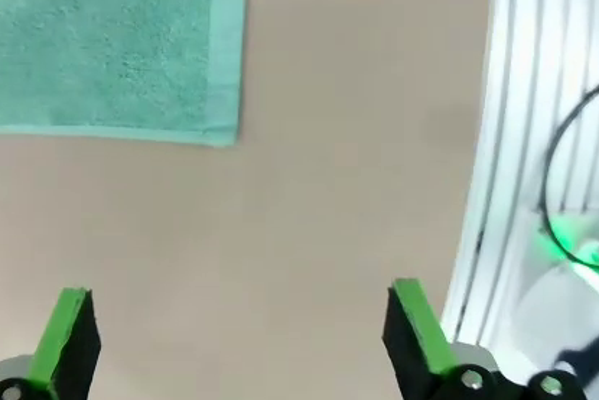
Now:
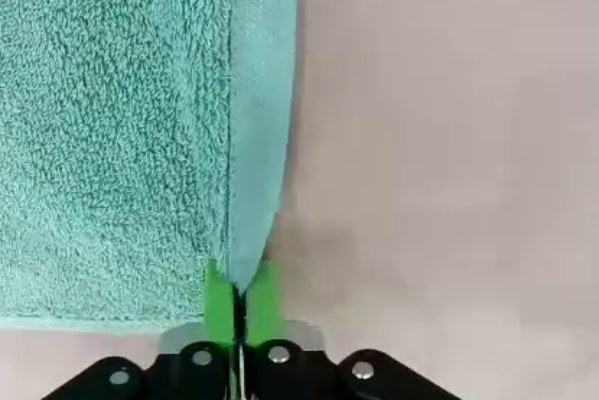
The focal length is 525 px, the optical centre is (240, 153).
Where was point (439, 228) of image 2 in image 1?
[307, 87]
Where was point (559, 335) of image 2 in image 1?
[391, 173]
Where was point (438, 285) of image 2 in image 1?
[308, 121]
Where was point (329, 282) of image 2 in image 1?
[249, 111]
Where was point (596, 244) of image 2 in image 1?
[406, 112]
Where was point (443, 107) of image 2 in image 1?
[307, 23]
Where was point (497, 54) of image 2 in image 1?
out of view
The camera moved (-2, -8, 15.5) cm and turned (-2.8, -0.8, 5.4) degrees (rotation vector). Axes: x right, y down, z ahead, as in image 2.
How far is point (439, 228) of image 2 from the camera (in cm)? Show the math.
In image 1: (307, 87)
Lens distortion: too large to triangulate
Depth ~ 14.8 cm
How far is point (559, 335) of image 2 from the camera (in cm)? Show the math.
In image 1: (391, 173)
Lens distortion: too large to triangulate
Depth ~ 16.2 cm
